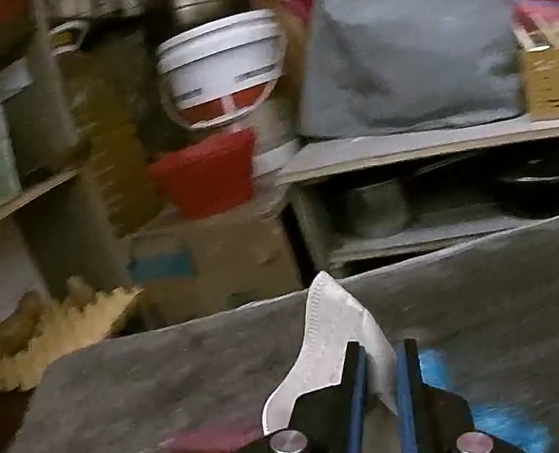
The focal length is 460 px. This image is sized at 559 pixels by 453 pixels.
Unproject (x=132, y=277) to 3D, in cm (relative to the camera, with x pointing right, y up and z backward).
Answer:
(-29.9, -9.7, -88.6)

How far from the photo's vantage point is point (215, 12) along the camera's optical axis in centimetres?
95.2

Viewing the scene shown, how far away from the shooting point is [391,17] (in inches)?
30.20

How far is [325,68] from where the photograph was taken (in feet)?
3.06

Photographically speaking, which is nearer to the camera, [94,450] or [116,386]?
[94,450]

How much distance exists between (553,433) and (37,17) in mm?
940

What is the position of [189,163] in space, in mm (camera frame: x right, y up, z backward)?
(-167, 115, -825)

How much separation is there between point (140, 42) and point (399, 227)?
77.5cm

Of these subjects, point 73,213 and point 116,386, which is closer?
point 116,386

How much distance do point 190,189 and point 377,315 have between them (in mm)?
524

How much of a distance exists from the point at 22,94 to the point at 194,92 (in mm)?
387

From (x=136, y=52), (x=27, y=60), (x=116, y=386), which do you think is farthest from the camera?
(x=136, y=52)

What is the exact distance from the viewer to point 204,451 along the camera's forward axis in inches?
10.66

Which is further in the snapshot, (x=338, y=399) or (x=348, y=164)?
(x=348, y=164)

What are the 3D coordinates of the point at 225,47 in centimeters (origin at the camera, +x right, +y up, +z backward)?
(-12.8, 38.0, -92.8)

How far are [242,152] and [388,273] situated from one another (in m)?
0.46

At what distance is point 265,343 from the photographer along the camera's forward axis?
42.9cm

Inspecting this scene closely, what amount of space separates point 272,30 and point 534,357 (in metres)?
0.91

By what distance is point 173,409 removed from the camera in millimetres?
387

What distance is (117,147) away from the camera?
0.96 m

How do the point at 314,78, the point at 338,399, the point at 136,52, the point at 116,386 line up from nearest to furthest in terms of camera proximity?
the point at 338,399
the point at 116,386
the point at 314,78
the point at 136,52

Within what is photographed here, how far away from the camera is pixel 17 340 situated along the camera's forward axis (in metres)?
0.74

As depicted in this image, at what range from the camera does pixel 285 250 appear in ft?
2.44
